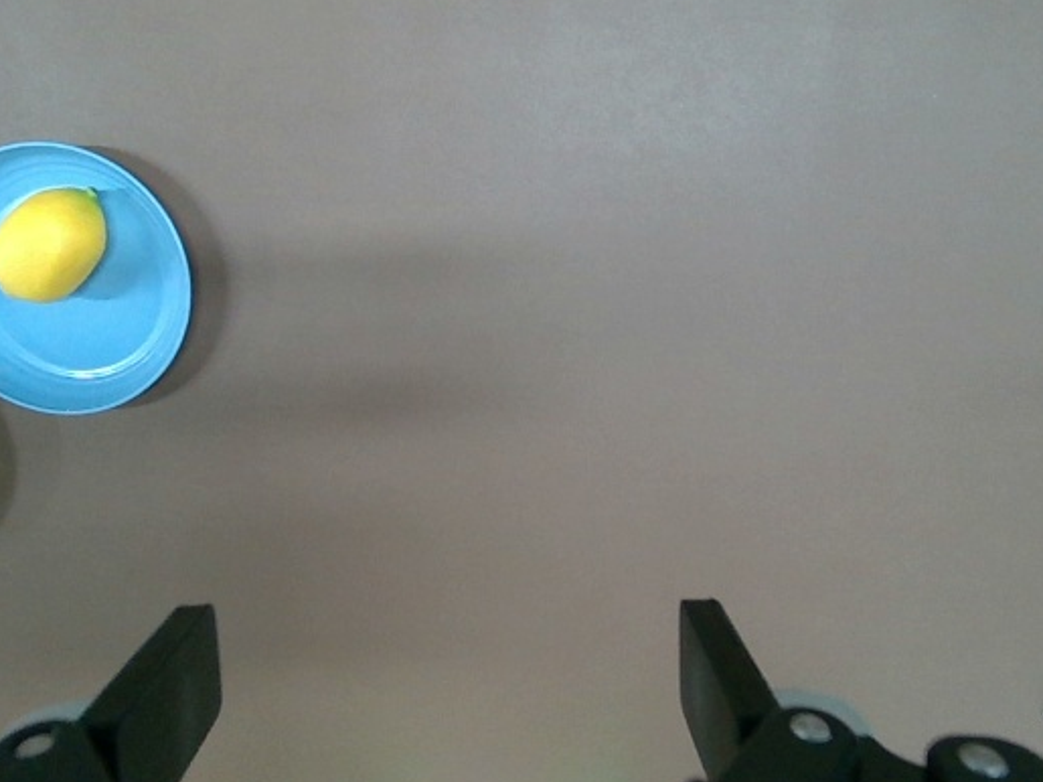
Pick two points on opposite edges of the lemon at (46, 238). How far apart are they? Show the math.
Physical size: about 7.5 cm
Opposite edges: (46, 191), (46, 302)
Size in the image = 302 - 191 = 111 px
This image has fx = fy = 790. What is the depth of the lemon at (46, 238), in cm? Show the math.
Depth = focal length * physical size / size in the image = 790 * 7.5 / 111 = 53.4 cm
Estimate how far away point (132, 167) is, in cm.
57.3
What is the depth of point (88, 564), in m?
0.636
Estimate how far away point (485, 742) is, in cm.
66.3
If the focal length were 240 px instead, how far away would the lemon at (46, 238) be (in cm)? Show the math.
Depth = focal length * physical size / size in the image = 240 * 7.5 / 111 = 16.2 cm
